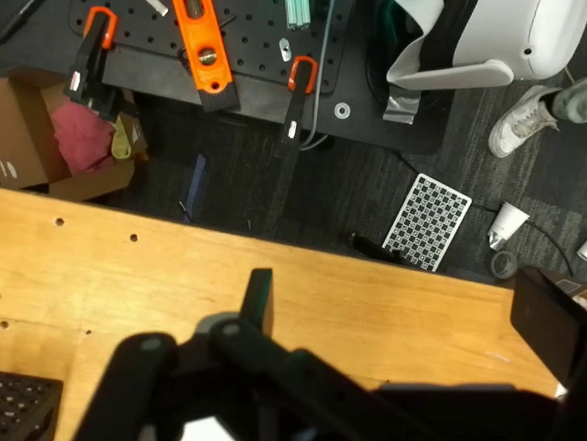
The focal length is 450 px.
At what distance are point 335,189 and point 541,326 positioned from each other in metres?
1.265

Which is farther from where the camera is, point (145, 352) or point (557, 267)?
point (557, 267)

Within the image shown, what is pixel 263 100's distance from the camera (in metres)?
0.532

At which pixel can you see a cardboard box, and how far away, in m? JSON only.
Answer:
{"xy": [14, 135], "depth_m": 1.129}

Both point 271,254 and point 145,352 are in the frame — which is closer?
point 145,352

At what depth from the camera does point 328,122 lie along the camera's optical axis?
0.543 m

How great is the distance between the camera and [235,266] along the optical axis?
0.521 m

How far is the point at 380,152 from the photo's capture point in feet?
4.560

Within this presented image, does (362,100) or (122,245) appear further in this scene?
(362,100)

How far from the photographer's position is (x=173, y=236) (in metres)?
0.512

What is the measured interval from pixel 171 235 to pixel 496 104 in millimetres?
1243

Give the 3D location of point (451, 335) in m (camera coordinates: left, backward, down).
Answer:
(-0.197, -0.551, 0.144)

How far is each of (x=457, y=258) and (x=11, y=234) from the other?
1278 mm

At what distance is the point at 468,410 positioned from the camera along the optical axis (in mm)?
88

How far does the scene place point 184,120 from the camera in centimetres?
133.3

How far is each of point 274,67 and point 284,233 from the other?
35.79 inches

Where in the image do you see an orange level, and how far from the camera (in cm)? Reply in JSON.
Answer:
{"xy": [204, 48], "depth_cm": 50.3}

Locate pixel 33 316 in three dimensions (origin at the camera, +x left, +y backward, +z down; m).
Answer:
(0.290, -0.512, 0.108)

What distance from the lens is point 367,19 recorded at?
1.726ft
